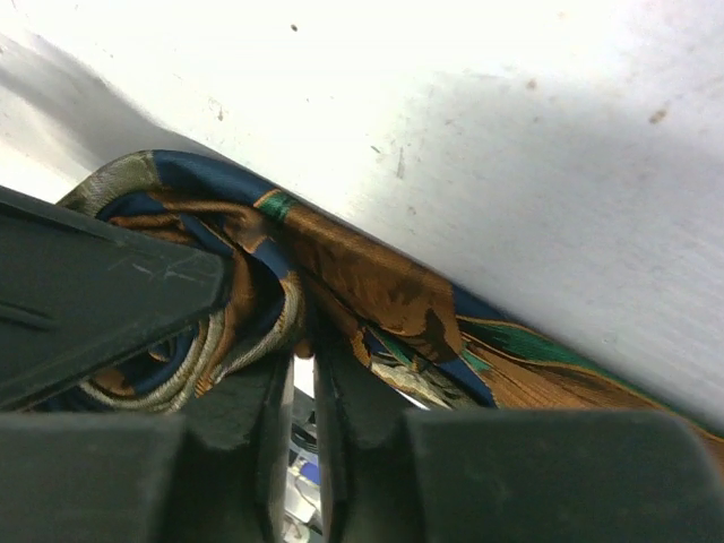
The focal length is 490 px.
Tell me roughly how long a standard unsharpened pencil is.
A standard unsharpened pencil is about 19 centimetres long.
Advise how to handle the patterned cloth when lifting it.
Pinch a fold firmly and lift slowly so it doesn't slip or snag.
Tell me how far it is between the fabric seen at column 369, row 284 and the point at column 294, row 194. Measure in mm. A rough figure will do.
25
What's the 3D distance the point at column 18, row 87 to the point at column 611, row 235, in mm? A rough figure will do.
159
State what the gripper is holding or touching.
A brown, blue and green patterned cloth
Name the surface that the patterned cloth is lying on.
A white, speckled surface
